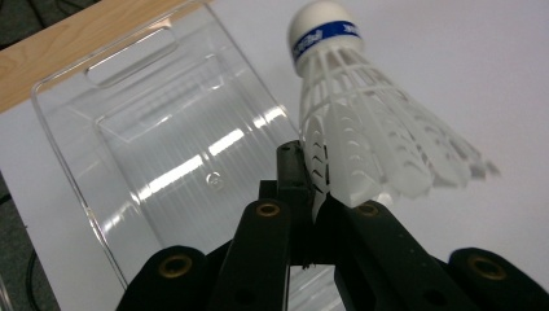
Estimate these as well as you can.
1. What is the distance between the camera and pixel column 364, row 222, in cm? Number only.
7.0
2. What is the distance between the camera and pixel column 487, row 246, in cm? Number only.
25.9
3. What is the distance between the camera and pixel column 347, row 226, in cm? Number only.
7.1
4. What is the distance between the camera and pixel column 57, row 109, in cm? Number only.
28.4
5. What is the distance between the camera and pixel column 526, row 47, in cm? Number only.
30.5
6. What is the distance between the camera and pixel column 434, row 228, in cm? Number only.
26.2
